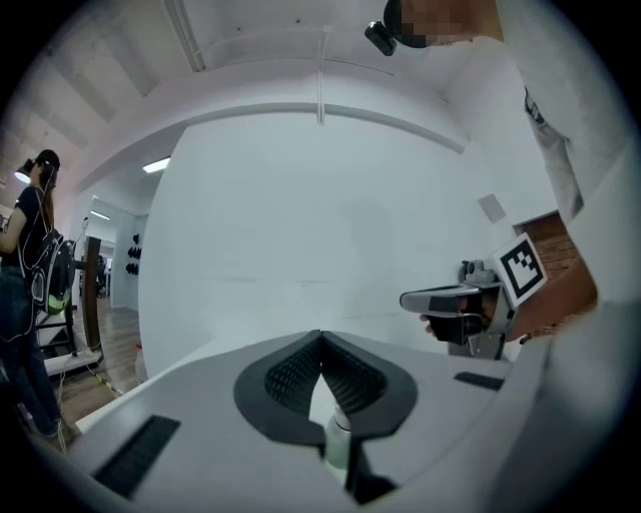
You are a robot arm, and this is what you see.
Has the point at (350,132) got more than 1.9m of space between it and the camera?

no

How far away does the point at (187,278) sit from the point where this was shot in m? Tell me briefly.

Close to 0.600m.

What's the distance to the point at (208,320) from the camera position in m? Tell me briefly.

I'd estimate 0.583m.

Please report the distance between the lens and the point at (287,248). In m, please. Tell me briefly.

0.658m or so.

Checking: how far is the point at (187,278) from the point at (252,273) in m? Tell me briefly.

It comes to 0.358m.

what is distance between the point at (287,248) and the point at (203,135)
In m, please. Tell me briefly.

Looks like 1.054m.

